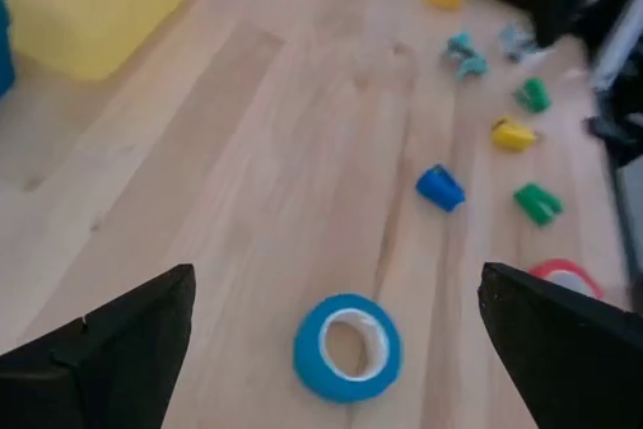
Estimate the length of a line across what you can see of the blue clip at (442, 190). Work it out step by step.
Physical span ≈ 3.8 cm
Edge pixels: (425, 173), (457, 205)
Span in pixels = sqrt((457 - 425)^2 + (205 - 173)^2) = 45 px
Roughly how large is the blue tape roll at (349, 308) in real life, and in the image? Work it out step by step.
Physical span ≈ 6.3 cm
Edge pixels: (310, 389), (385, 314)
Span in pixels = sqrt((385 - 310)^2 + (389 - 314)^2) = 106 px
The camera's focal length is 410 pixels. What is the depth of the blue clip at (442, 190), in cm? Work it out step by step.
Depth = focal length * physical span / span in pixels = 410 * 3.8 / 45 = 34.6 cm
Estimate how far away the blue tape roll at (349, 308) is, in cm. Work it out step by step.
Depth = focal length * physical span / span in pixels = 410 * 6.3 / 106 = 24.4 cm
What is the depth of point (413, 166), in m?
0.364
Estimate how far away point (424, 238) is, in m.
0.327
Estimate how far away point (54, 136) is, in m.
0.284
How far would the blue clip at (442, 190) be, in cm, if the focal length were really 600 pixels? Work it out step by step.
Depth = focal length * physical span / span in pixels = 600 * 3.8 / 45 = 50.7 cm
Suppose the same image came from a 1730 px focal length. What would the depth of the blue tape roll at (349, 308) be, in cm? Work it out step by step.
Depth = focal length * physical span / span in pixels = 1730 * 6.3 / 106 = 102.8 cm
